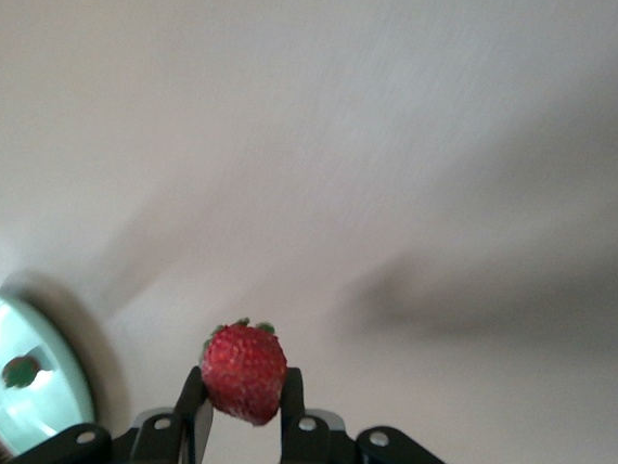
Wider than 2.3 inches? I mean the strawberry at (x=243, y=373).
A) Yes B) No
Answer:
B
